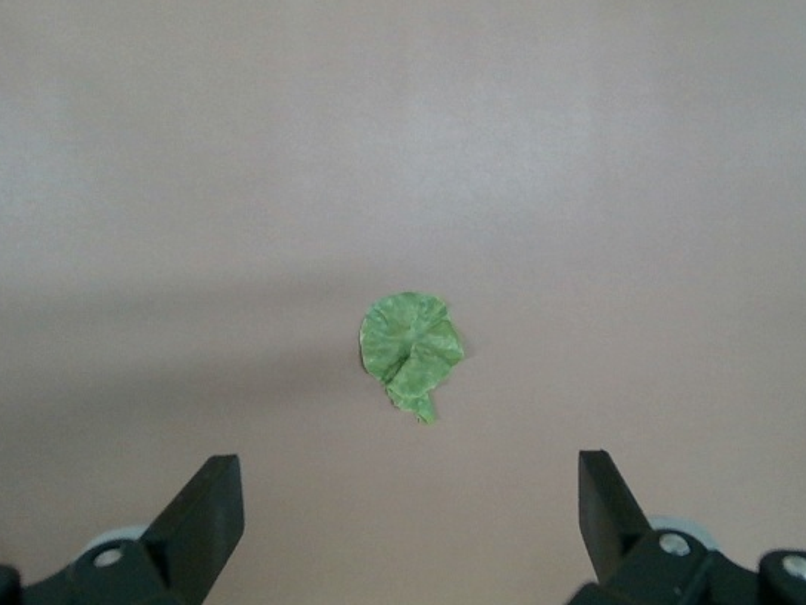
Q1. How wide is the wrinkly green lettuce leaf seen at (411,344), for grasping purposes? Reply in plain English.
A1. A grasp on the wrinkly green lettuce leaf seen at (411,344) requires a jaw opening of about 105 mm.

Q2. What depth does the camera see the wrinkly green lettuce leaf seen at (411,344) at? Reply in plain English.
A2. The wrinkly green lettuce leaf seen at (411,344) appears at a camera distance of 608 mm.

